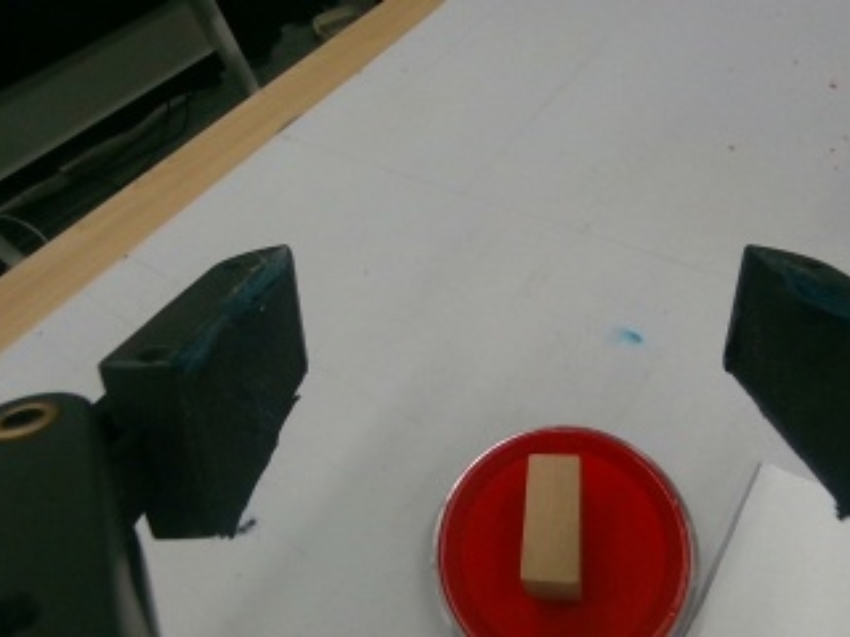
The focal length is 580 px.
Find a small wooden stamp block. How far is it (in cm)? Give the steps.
Pixel: (553, 524)
Edge pixels: (524, 526), (580, 526)
Size in the image = 580 - 524 = 56 px
Physical size: about 1.5 cm
Distance = focal length * physical size / size in the image = 580 * 1.5 / 56 = 15.5 cm
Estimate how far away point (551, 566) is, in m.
0.147
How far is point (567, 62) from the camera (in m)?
0.367
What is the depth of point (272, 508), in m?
0.211
